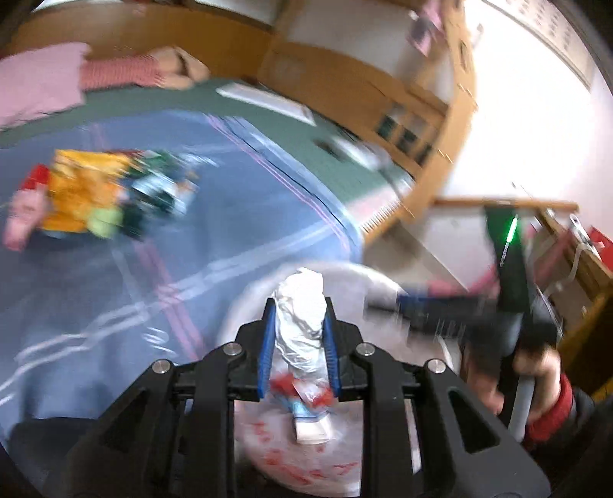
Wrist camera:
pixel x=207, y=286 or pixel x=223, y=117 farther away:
Pixel x=223, y=117.
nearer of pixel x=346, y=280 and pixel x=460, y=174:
Pixel x=346, y=280.
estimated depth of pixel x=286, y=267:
0.33 metres.
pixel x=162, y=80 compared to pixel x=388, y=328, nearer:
Pixel x=388, y=328.
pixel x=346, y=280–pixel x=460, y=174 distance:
1.26 metres.
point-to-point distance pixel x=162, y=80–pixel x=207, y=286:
1.03 metres.
